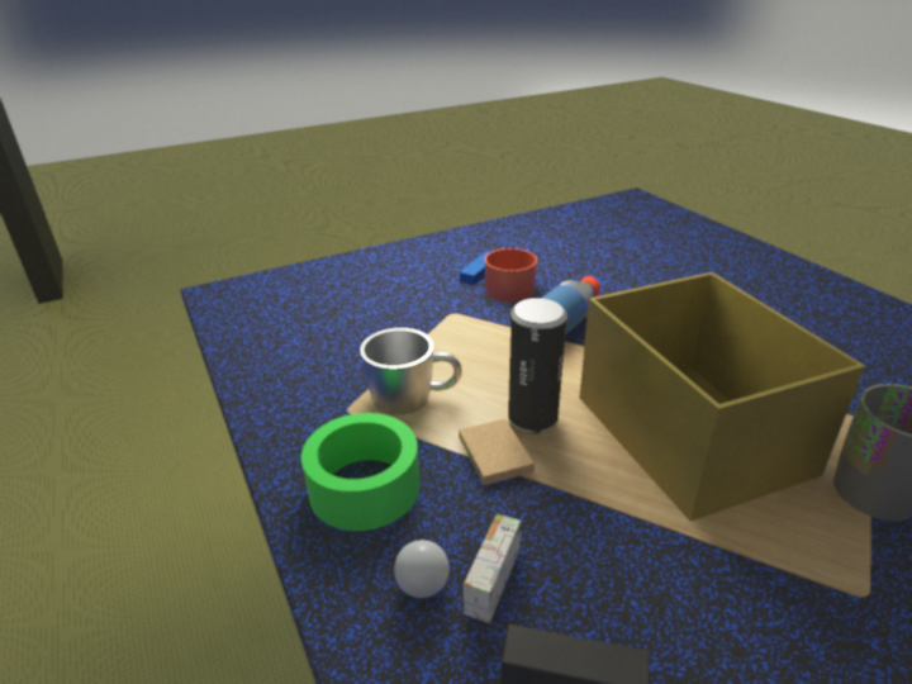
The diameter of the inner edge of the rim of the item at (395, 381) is 0.071 metres.
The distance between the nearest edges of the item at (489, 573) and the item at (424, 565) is 0.019 metres.
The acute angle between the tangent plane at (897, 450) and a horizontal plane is 90 degrees.
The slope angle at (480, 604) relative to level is 90 degrees.
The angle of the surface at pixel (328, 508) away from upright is 0 degrees.
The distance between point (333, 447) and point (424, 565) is 0.171 metres.
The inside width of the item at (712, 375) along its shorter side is 0.142 metres.
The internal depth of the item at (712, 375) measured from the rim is 0.121 metres.
